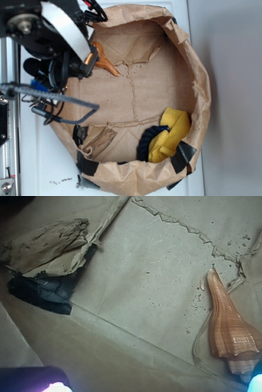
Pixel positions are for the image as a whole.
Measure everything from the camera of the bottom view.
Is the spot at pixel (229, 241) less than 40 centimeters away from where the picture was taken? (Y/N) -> Y
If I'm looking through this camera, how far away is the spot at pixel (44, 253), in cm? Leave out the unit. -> 15
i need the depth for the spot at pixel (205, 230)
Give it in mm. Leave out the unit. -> 163
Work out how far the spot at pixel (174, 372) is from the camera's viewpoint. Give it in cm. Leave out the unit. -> 16
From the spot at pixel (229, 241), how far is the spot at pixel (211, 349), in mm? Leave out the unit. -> 80
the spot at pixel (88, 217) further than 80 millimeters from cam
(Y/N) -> Y
